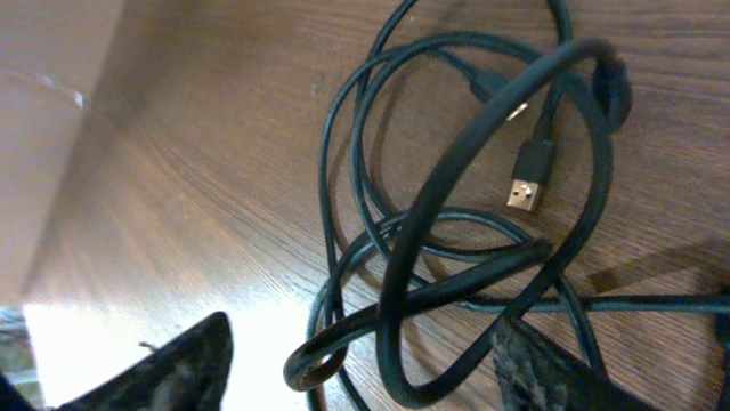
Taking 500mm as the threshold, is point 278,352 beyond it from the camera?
No
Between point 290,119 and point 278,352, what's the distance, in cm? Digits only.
17.3
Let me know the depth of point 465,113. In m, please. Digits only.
0.201
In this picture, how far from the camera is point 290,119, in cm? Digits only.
29.3
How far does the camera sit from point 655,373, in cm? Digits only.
13.5
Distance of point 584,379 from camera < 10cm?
Yes
